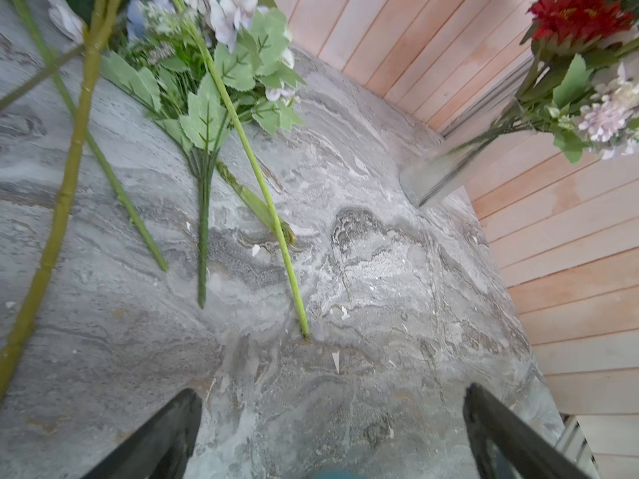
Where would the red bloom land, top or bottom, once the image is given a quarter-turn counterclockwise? top
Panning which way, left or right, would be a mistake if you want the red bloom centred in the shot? left
